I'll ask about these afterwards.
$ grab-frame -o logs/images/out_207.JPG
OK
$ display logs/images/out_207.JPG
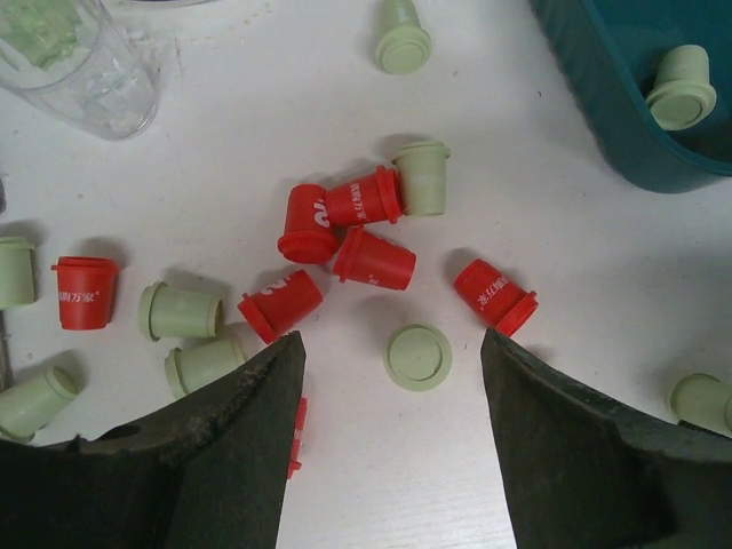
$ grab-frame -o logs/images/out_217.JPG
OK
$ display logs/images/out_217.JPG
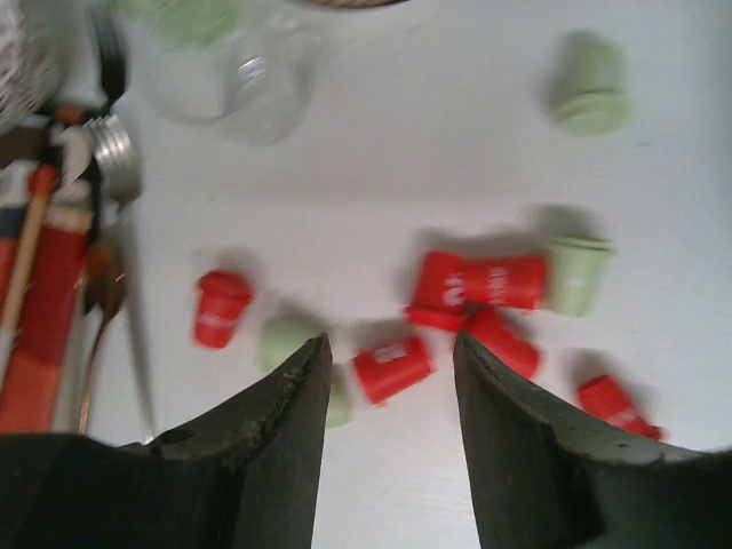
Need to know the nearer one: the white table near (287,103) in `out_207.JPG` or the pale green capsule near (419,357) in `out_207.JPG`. the pale green capsule
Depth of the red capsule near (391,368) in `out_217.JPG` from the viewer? 10.0in
